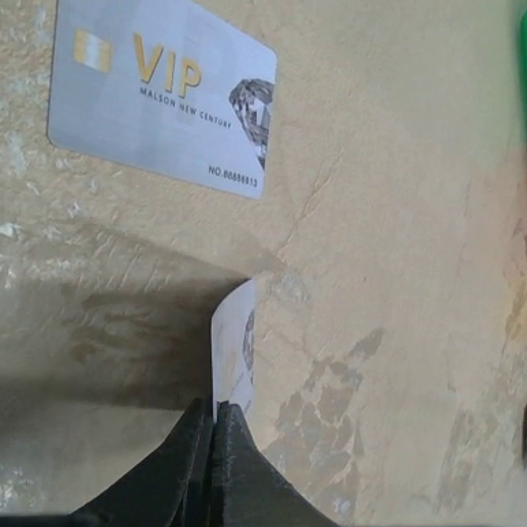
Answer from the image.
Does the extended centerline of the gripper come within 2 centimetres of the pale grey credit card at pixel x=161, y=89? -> No.
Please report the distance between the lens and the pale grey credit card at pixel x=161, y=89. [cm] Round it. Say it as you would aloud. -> Sixteen centimetres.
